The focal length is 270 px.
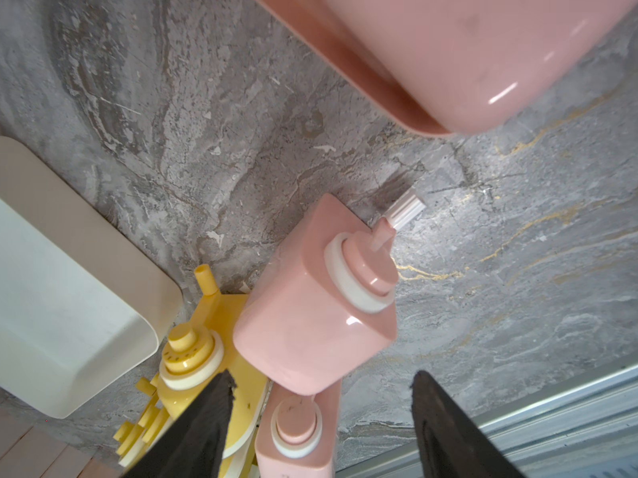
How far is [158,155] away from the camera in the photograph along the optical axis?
177 mm

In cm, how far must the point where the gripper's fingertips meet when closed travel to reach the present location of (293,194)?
10.9

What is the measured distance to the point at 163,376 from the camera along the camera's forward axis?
0.15 m

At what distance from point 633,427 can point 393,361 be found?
190 mm

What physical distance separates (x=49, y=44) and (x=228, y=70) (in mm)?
110

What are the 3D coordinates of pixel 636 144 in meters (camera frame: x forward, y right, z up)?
(0.124, 0.151, 0.042)

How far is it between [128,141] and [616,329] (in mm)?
337

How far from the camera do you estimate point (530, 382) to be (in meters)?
0.21

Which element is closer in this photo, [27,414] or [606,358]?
[606,358]

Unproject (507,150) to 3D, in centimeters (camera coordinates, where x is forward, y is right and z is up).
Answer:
(13.6, 9.8, 4.3)

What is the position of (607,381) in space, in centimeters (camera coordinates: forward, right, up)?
(19.1, 21.0, -9.6)

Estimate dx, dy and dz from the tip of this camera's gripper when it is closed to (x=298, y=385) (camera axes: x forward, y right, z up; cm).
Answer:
(3.4, -1.2, -1.6)

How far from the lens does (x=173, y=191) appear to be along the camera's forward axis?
7.38 inches

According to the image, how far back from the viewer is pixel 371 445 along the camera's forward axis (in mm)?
292

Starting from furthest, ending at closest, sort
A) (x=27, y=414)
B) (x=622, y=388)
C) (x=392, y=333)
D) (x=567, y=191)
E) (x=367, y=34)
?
(x=27, y=414) → (x=622, y=388) → (x=567, y=191) → (x=392, y=333) → (x=367, y=34)

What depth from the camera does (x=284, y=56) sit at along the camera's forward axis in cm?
13.7

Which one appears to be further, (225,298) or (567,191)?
(225,298)

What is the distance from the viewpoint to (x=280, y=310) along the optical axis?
0.358ft

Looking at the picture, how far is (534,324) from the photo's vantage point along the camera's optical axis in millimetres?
181

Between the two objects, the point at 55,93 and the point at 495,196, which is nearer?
the point at 495,196

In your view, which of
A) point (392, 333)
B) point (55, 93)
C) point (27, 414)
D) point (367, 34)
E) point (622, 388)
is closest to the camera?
point (367, 34)

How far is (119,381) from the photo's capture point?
33.6cm

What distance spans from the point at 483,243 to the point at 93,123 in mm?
256

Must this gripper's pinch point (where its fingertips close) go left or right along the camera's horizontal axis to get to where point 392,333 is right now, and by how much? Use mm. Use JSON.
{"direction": "right", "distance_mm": 28}

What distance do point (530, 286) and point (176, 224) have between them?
246 millimetres

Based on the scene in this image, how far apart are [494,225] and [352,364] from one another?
11.3 centimetres

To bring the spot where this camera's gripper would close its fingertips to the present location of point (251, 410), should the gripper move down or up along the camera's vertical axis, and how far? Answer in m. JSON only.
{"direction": "down", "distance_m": 0.057}
